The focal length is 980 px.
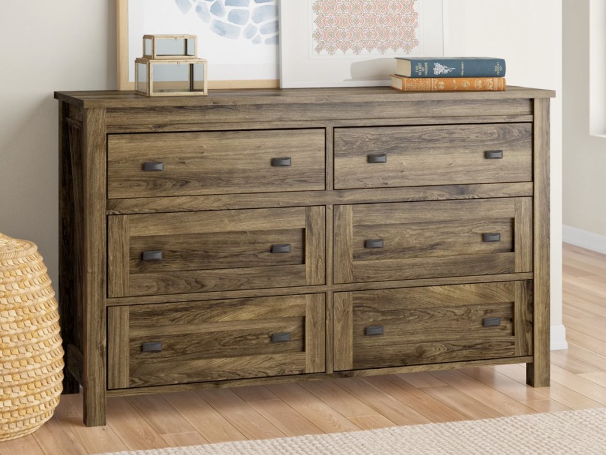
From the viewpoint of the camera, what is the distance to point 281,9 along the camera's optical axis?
3148mm

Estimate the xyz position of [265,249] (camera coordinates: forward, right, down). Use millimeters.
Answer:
(2820, -109, 64)

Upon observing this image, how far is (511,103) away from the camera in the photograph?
117 inches

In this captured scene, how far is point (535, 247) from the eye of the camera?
3.04 meters

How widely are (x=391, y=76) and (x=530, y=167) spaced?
0.53 meters

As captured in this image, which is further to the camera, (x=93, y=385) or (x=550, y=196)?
(x=550, y=196)

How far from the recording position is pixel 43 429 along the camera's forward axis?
2.72 meters

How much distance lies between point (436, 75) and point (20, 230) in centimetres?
137

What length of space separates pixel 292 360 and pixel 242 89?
0.89 metres

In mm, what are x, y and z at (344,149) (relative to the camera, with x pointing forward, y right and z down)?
(2841, 121, -226)

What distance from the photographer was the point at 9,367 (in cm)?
256

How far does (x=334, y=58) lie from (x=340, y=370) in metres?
1.03

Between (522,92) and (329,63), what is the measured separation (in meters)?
0.65

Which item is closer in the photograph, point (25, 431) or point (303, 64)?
point (25, 431)

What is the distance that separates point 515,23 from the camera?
135 inches

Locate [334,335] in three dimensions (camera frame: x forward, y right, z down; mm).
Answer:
(2919, 95, 324)

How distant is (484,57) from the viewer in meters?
3.26

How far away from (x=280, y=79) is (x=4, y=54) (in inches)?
34.0

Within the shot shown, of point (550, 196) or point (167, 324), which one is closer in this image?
point (167, 324)

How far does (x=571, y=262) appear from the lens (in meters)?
5.08

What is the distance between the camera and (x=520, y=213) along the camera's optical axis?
3018mm
